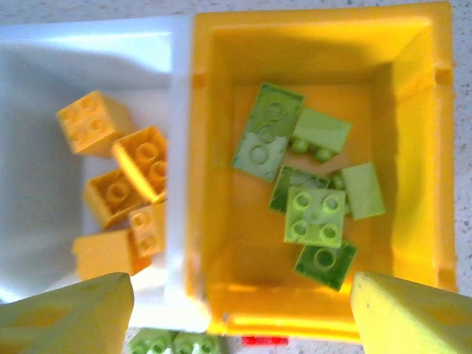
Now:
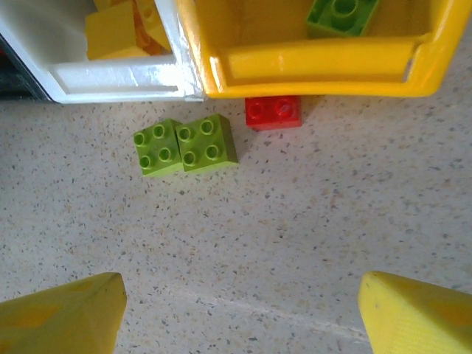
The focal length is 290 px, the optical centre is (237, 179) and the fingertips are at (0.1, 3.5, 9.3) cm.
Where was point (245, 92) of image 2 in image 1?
[243, 333]
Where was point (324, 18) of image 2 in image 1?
[309, 270]
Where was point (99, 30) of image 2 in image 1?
[89, 255]
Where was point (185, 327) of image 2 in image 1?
out of view
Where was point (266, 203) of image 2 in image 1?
out of view
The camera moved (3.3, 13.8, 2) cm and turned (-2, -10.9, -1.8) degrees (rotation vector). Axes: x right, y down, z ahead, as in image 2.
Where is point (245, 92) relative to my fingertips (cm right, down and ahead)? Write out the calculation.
In image 1: (243, 333)
Lens distortion: small
Corrected for the turn = (243, 333) rotated by (2, 10.9, 1.8) degrees = (294, 324)
Shift in y = 324 - 92 = 232 px
Pixels from centre = 324 - 179 = 145 px
Depth = (focal length * move down - pixels from centre * move ahead) / shift = (290 * 13.8 - 145 * 2) / 232 = (4002 - 290) / 232 = 3712 / 232 = 16.0 cm
Right of the camera = (x - centre x) * depth / focal length = (245 - 237) * 16.0 / 290 = 0.4 cm
Down from the camera = (y - centre y) * depth / focal length = (92 - 179) * 16.0 / 290 = -4.8 cm
Offset = (right, down, depth) - fingertips = (0.4, -4.8, 16.0) - (0.1, 3.5, 9.3) = (0.3, -8.3, 6.7) cm
Between the fingers? no
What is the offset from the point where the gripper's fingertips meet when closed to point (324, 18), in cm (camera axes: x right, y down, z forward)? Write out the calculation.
In image 1: (309, 270)
Lens distortion: small
Corrected for the turn = (309, 270) rotated by (2, 10.9, 1.8) degrees = (367, 268)
Shift in y = 268 - 18 = 250 px
Pixels from centre = 268 - 179 = 89 px
Depth = (focal length * move down - pixels from centre * move ahead) / shift = (290 * 13.8 - 89 * 2) / 250 = (4002 - 178) / 250 = 3824 / 250 = 15.3 cm
Right of the camera ~ 4.7 cm
Down from the camera ~ -8.6 cm
Offset = (right, down, depth) - fingertips = (4.7, -8.6, 15.3) - (0.1, 3.5, 9.3) = (4.6, -12.1, 6.0) cm
Between the fingers? no
